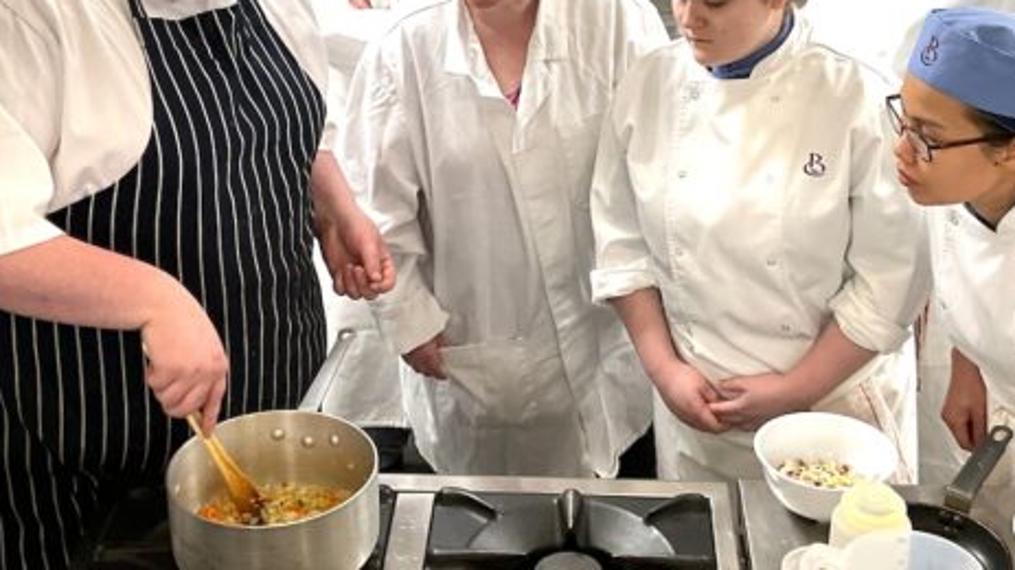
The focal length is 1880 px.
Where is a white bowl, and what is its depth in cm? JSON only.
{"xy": [818, 448], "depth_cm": 238.5}
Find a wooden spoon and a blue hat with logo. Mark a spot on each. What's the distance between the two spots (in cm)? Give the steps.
Wooden spoon: pixel (231, 474), depth ≈ 215.7 cm
Blue hat with logo: pixel (998, 62), depth ≈ 230.1 cm
Gap in the image plane ≈ 102.9 cm
Depth gap = 230.1 − 215.7 = 14.4 cm
Distance = √(gap in the image plane² + depth gap²) = √(102.9² + 14.4²) = 103.9 cm
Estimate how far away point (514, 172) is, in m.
2.847
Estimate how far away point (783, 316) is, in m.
2.647
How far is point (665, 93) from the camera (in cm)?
273.2
